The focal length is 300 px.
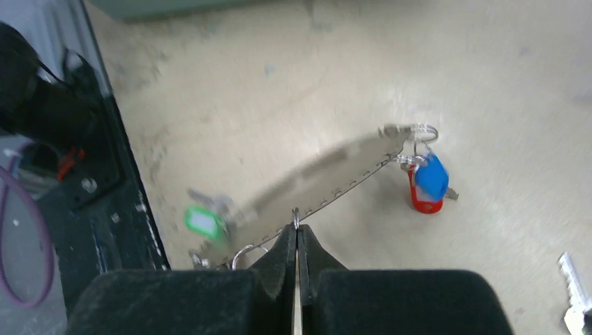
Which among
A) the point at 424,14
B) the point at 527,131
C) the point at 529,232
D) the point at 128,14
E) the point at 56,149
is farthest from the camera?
the point at 128,14

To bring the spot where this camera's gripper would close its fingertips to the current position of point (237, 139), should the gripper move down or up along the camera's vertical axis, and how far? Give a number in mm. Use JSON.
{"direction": "up", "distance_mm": 58}

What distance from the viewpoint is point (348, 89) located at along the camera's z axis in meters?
0.290

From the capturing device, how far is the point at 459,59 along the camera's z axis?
269 millimetres

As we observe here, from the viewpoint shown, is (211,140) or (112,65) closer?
(211,140)

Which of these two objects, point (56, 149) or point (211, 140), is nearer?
point (211, 140)

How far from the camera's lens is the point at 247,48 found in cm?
34.2

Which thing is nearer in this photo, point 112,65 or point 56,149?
point 56,149

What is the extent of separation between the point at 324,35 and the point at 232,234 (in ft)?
0.728

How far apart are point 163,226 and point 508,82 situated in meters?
0.339

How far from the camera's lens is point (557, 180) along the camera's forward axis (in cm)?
21.9

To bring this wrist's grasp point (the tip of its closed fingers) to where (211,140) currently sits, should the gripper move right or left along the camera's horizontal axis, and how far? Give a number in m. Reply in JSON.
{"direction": "left", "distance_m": 0.091}

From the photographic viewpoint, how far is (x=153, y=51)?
384 mm

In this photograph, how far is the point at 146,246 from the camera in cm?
29.4

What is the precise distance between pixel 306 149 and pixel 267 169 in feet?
0.137

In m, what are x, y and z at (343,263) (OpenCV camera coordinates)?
(0.034, 0.073, 0.242)

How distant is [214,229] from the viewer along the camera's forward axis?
28.2cm

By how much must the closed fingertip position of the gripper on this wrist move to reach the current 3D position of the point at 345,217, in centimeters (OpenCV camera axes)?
(3.9, 1.2, 10.4)

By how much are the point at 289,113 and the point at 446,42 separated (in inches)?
6.28

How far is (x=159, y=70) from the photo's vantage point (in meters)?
0.370

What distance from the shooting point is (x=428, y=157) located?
20.9 cm

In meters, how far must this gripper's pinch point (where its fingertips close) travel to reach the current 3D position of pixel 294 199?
0.108

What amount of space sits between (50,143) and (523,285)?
0.457m

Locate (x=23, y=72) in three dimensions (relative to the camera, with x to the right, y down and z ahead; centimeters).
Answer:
(-24.9, -8.8, 26.8)

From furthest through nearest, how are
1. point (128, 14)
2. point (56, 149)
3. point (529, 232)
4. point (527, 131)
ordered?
point (128, 14) → point (56, 149) → point (527, 131) → point (529, 232)

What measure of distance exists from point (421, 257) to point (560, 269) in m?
0.089

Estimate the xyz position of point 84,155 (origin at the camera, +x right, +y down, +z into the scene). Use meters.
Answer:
(-0.247, -0.019, 0.341)
